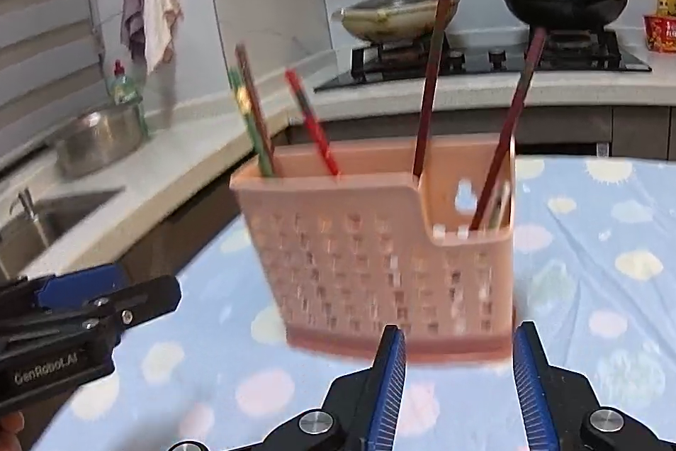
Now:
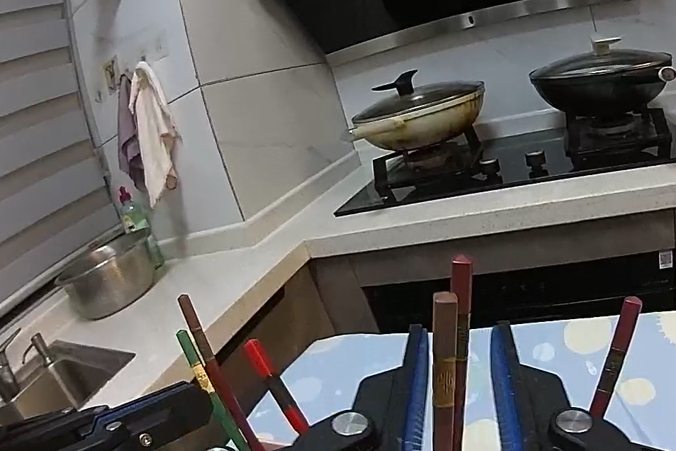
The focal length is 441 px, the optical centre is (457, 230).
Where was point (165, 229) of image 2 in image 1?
[153, 102]
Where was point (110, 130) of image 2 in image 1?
[112, 10]
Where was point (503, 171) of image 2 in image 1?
[467, 64]
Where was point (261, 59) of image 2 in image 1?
out of view
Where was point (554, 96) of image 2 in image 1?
[520, 9]
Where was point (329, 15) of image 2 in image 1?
out of view
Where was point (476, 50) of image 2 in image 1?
out of view
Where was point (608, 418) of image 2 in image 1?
[536, 217]
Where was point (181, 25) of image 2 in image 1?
out of view
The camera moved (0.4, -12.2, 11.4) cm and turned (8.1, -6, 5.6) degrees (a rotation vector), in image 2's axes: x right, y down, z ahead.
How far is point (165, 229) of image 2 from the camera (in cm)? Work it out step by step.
Same point in image 1: (153, 102)
Lens distortion: too large to triangulate
Depth: about 91.6 cm
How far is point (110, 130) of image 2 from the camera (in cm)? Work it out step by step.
Same point in image 1: (112, 10)
Lens distortion: too large to triangulate
Depth: about 84.3 cm
